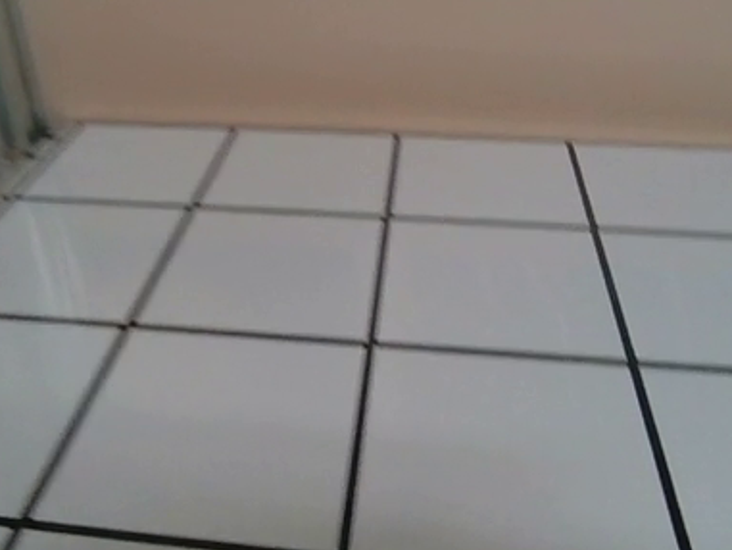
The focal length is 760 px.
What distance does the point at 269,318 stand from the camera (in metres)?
0.31

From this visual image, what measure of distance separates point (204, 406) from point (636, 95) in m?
0.34

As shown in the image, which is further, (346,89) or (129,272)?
(346,89)

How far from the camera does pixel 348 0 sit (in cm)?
46.3

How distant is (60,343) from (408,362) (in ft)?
0.45

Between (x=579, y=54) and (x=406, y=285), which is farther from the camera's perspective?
(x=579, y=54)

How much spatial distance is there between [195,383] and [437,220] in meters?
0.16

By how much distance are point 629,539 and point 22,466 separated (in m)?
0.19

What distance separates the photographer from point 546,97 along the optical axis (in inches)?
18.98

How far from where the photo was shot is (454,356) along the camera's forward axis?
0.965ft

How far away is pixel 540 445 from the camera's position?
0.26 meters

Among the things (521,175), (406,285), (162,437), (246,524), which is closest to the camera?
(246,524)

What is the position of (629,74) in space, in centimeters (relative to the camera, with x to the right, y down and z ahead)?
(15.6, -11.9, 47.0)

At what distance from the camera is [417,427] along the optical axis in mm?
261

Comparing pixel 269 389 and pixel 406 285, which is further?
pixel 406 285

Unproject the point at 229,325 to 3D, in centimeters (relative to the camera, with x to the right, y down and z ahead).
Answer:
(-5.6, 2.1, 30.7)

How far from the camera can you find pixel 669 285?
1.106 ft

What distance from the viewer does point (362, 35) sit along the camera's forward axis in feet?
1.55

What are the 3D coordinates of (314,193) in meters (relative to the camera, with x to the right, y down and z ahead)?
(-0.028, -0.042, 0.402)

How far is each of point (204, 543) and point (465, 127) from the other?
0.35 meters

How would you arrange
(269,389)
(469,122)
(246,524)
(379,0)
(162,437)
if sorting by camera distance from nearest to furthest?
(246,524) < (162,437) < (269,389) < (379,0) < (469,122)

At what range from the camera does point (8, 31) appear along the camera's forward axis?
1.571ft

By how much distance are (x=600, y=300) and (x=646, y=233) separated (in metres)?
0.07
